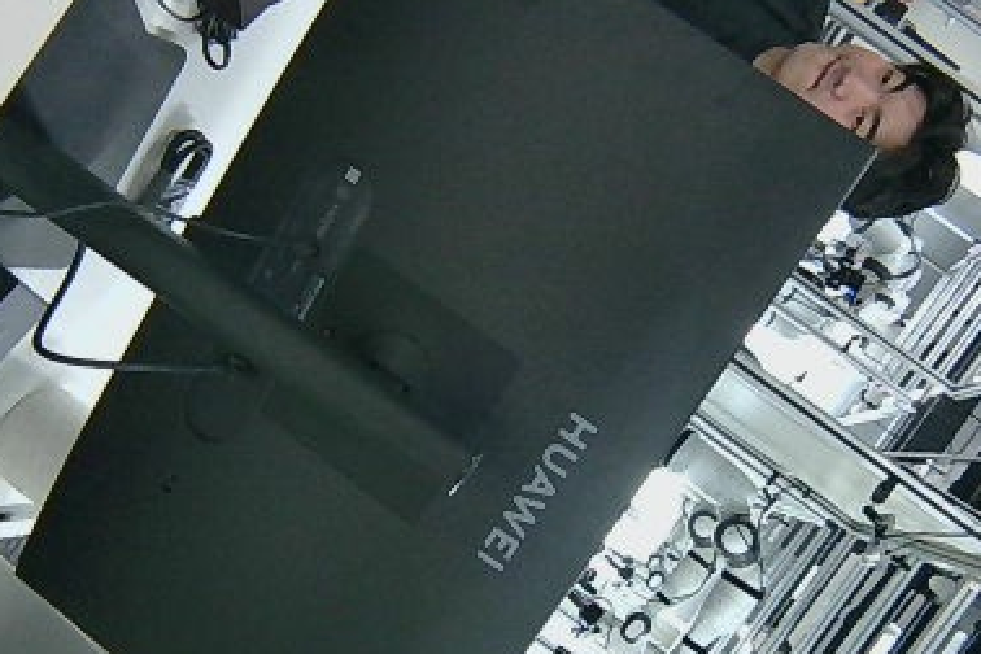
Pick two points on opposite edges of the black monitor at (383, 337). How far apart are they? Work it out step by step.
True size ≈ 31.4 cm
Endpoints: (206, 214), (623, 505)
Apparent size = sqrt((623 - 206)^2 + (505 - 214)^2) = 508 px
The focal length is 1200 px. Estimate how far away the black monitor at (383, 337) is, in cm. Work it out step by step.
Depth = focal length * true size / apparent size = 1200 * 31.4 / 508 = 74.2 cm
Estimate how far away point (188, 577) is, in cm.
77.1
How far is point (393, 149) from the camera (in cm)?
70.8
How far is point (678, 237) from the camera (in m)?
0.68
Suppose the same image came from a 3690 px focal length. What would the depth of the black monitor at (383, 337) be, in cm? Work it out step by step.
Depth = focal length * true size / apparent size = 3690 * 31.4 / 508 = 228.1 cm
